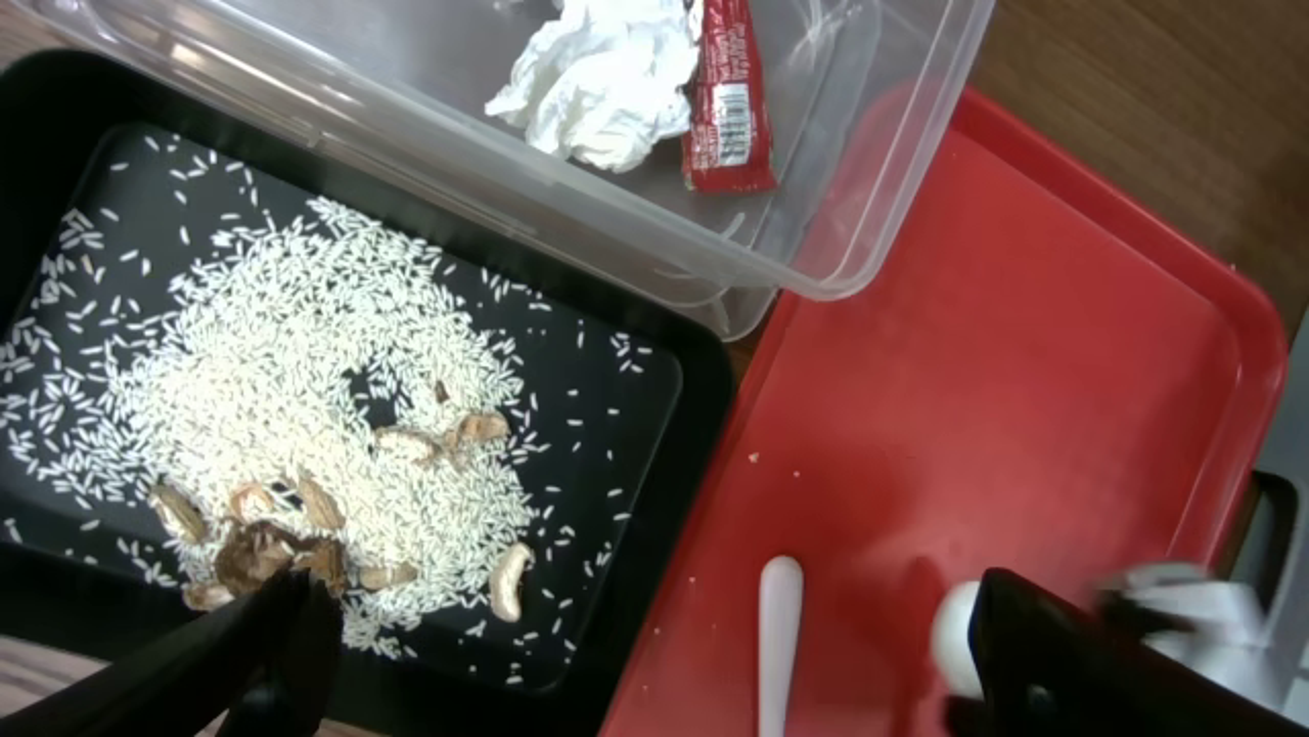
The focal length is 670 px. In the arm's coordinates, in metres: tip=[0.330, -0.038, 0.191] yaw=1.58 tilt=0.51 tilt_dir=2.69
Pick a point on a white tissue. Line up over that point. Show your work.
White tissue: pixel (594, 95)
Where the gripper would land: (542, 448)
Error right in the picture ≈ 0.016 m
Error up in the picture ≈ 0.142 m
Picture right, in the arm's axes = (cos(yaw), sin(yaw)) = (cos(1.58), sin(1.58)) = (-0.009, 1.000)
Picture up, in the arm's axes = (-sin(yaw), cos(yaw)) = (-1.000, -0.009)
Move = error right × picture right + error up × picture up = 0.016 × (-0.009, 1.000) + 0.142 × (-1.000, -0.009) = (-0.142, 0.015) m
New position = tip + move = (0.330, -0.038) + (-0.142, 0.015) = (0.188, -0.023) m
Length of the move = √((-0.142)² + 0.015²) = 0.143 m
Lined up before the move (within 0.02 m)? 0.143 ≥ 0.02, so no
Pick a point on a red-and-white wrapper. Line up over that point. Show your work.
Red-and-white wrapper: pixel (729, 140)
Where the gripper would land: (542, 448)
Error right in the picture ≈ 0.075 m
Error up in the picture ≈ 0.131 m
Picture right, in the arm's axes = (cos(yaw), sin(yaw)) = (cos(1.58), sin(1.58)) = (-0.009, 1.000)
Picture up, in the arm's axes = (-sin(yaw), cos(yaw)) = (-1.000, -0.009)
Move = error right × picture right + error up × picture up = 0.075 × (-0.009, 1.000) + 0.131 × (-1.000, -0.009) = (-0.132, 0.074) m
New position = tip + move = (0.330, -0.038) + (-0.132, 0.074) = (0.198, 0.036) m
Length of the move = √((-0.132)² + 0.074²) = 0.151 m
Lined up before the move (within 0.02 m)? 0.151 ≥ 0.02, so no
